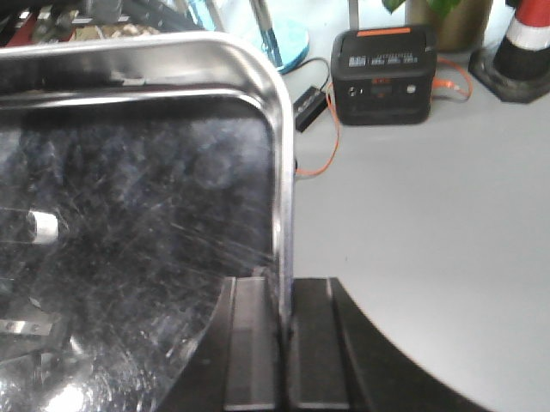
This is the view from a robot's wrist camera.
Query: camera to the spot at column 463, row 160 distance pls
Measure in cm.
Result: 131.6 cm
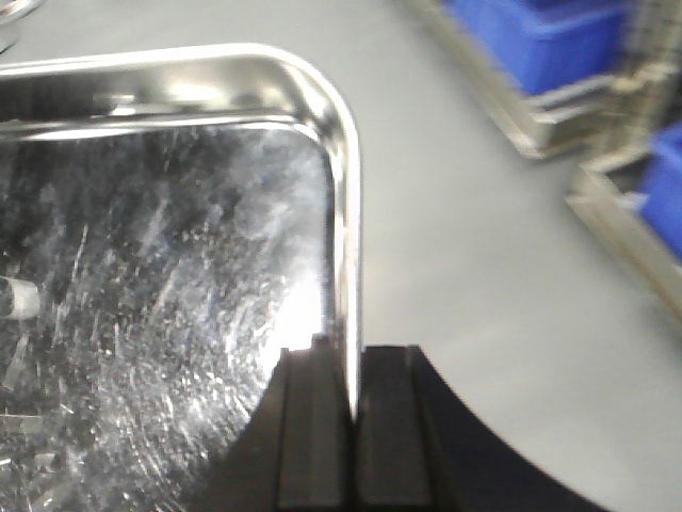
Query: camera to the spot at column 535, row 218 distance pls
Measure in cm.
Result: 131.7 cm
